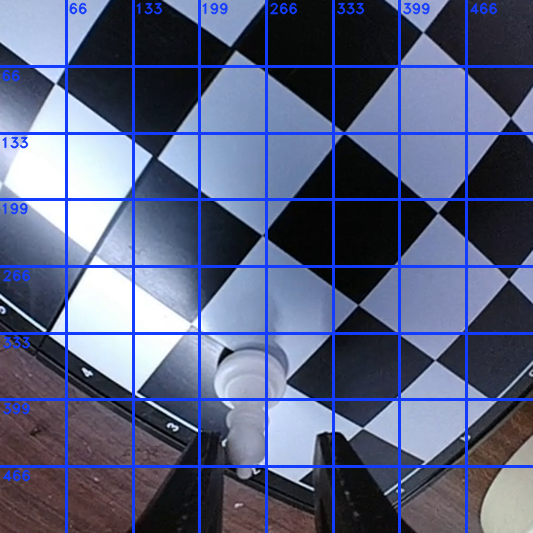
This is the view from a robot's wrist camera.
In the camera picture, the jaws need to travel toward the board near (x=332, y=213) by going up.
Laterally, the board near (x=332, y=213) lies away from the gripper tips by 1.5 cm to the right.
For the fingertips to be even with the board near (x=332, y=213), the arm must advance 3.5 cm.
